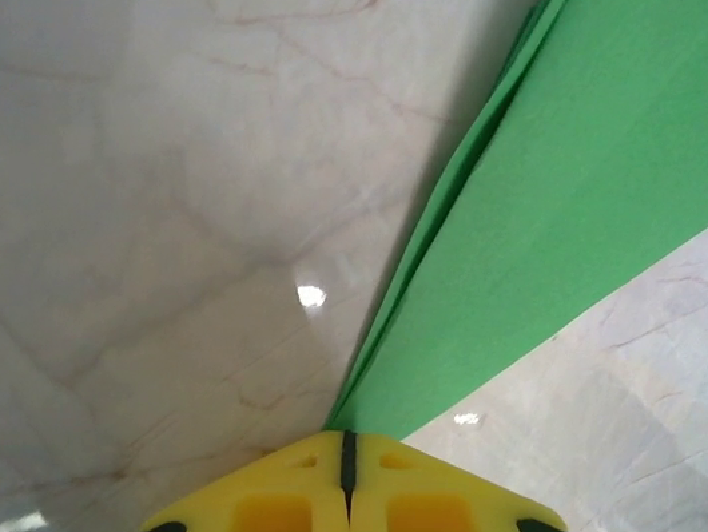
Query: What is the distance between the camera and the green paper @ [565, 197]?
Result: 9.9 centimeters.
Query: closest to cam between the spot at pixel [619, 74] and the spot at pixel [131, 243]?
Result: The spot at pixel [131, 243].
Query: What is the distance between the camera and the spot at pixel [32, 290]?
Result: 5.6 centimeters.
Query: What is the depth value of the spot at pixel [114, 512]?
Result: 7.3 centimeters.
